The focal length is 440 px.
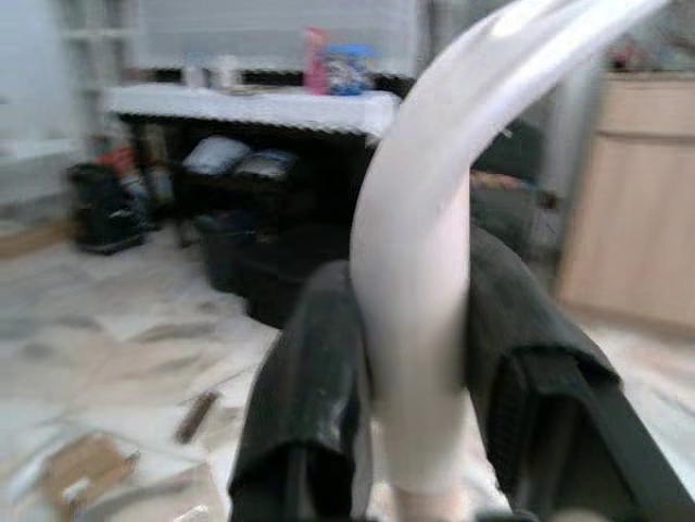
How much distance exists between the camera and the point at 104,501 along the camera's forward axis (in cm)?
88.6

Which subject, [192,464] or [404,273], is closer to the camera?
[404,273]

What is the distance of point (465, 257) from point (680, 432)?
1.318 m

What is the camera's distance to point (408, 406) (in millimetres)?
81

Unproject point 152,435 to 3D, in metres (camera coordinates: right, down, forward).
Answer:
(-0.461, 0.430, 1.034)

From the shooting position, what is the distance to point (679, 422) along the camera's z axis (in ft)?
3.524

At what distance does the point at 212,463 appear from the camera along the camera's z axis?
0.966 meters

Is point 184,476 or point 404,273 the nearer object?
point 404,273

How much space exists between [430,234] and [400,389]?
0.101 ft

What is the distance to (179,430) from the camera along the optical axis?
104.8cm

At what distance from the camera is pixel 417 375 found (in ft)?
0.252

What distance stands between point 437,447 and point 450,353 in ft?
0.083

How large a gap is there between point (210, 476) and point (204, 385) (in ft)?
0.965

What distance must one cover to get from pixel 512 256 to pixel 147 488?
1.060 metres

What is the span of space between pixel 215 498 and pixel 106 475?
239 mm

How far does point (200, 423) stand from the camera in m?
1.065

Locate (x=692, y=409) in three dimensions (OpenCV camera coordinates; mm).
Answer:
(880, 396, 1115)

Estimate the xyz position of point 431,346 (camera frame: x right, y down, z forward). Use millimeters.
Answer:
(14, 16, 74)

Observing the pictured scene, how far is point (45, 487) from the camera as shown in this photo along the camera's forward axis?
0.899 metres

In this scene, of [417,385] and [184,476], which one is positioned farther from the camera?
[184,476]

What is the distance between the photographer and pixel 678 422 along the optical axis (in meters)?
1.074
